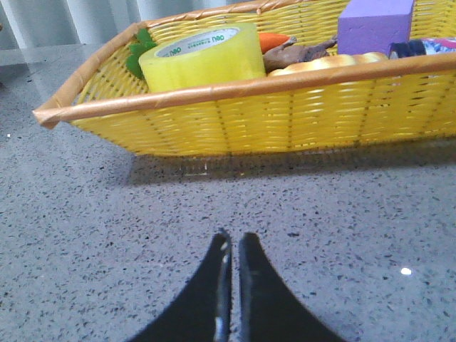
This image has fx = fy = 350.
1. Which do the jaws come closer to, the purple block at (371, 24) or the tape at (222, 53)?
the tape
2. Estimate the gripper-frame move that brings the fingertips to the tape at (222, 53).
left by 0.4 cm, up by 5.5 cm, forward by 20.0 cm
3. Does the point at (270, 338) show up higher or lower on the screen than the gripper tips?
lower
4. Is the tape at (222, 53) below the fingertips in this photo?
no
